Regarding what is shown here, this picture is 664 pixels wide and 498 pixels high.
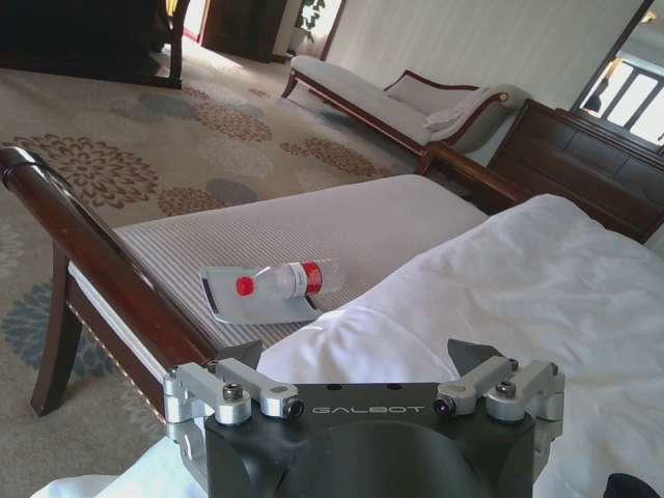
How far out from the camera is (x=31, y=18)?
2236mm

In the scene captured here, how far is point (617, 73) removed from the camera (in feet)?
9.467

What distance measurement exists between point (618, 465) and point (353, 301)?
346 millimetres

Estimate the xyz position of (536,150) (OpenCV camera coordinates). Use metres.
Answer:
(1.441, -0.734, 2.891)

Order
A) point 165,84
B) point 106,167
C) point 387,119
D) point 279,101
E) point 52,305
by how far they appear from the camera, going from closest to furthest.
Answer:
1. point 52,305
2. point 106,167
3. point 165,84
4. point 387,119
5. point 279,101

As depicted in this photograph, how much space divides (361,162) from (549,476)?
9.210 ft

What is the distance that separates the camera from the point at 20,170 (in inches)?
20.99

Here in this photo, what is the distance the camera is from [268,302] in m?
0.702

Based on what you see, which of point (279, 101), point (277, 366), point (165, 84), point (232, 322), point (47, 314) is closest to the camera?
point (277, 366)

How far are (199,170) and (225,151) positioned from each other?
338 mm

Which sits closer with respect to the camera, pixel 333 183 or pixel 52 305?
pixel 52 305

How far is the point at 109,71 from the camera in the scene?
244.2 cm

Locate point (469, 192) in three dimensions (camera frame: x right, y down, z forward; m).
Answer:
(1.146, -0.523, 3.457)

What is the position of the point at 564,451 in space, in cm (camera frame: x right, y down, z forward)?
(24.4, 20.9, 42.9)

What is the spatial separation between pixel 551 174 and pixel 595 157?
277 mm

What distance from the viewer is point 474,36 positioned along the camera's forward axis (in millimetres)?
3376

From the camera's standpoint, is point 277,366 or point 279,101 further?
point 279,101

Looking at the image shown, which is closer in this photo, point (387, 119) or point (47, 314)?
point (47, 314)

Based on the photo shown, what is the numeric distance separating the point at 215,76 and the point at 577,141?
281.4 centimetres

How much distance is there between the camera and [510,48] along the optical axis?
3.246 m

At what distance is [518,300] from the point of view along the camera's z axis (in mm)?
680

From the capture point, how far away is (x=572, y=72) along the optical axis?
305.6cm

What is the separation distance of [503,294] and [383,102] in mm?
2965
